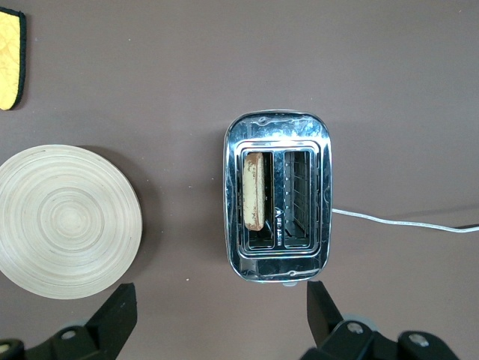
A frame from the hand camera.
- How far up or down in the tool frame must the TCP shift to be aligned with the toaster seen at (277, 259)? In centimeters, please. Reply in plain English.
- The gripper's vertical error to the toaster seen at (277, 259), expressed in its own frame, is 8.2 centimeters down.
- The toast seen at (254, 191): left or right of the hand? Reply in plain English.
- To grasp the toast seen at (254, 191), the jaws have to slide right.
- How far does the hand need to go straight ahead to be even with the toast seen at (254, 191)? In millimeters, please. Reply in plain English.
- In the pointing direction, the distance still to close between the jaws and the toast seen at (254, 191) is 249 millimeters.
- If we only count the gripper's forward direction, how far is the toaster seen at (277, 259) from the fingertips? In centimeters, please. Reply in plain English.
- The fingertips would draw even with the toaster seen at (277, 259) after a forward move of 24.6 centimeters.
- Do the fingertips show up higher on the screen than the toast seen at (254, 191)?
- No.
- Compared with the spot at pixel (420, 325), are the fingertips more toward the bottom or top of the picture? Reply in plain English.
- The fingertips are closer to the top edge than the spot at pixel (420, 325).
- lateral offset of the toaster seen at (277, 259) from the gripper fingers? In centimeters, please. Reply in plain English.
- The off-center distance of the toaster seen at (277, 259) from the gripper centerline is 6.5 centimeters right.
